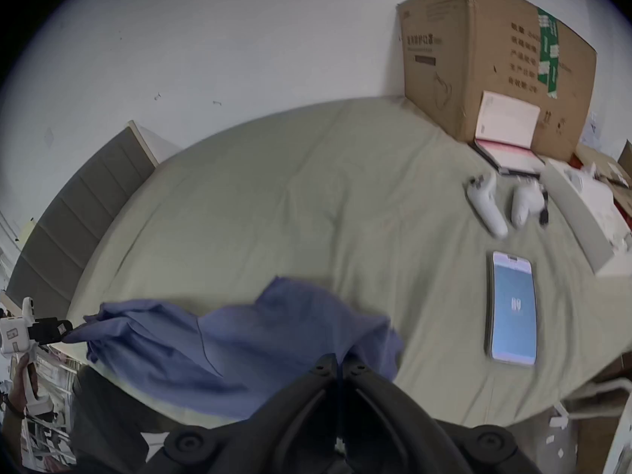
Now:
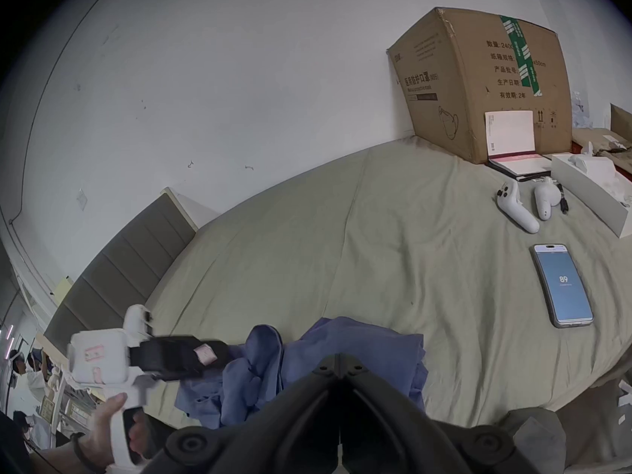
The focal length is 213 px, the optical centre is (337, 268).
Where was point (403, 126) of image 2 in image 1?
[394, 84]
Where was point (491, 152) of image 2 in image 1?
[479, 133]
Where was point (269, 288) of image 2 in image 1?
[197, 242]
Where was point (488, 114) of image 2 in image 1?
[488, 95]
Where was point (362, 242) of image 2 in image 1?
[299, 204]
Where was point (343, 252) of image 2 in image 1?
[276, 212]
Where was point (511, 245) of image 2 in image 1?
[466, 245]
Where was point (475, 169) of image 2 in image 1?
[454, 147]
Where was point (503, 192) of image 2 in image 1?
[477, 182]
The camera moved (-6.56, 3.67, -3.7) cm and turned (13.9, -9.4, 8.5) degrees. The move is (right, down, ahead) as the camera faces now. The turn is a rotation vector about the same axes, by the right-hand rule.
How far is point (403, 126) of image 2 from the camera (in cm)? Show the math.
In image 1: (394, 84)
Lens distortion: too large to triangulate
Depth by eye ≈ 94.8 cm
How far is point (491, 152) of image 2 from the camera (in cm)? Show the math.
In image 1: (479, 133)
Lens distortion: too large to triangulate
Depth by eye ≈ 47.9 cm
